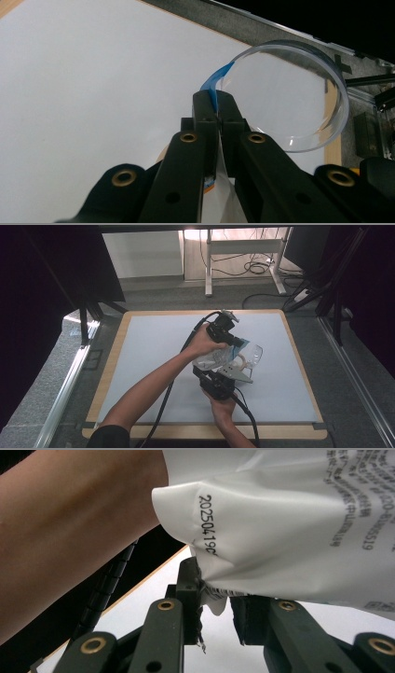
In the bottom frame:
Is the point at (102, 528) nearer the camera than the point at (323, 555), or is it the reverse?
the point at (323, 555)
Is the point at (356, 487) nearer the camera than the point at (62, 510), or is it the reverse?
the point at (356, 487)
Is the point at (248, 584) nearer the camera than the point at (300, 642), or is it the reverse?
the point at (300, 642)
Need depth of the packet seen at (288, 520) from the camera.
63 mm
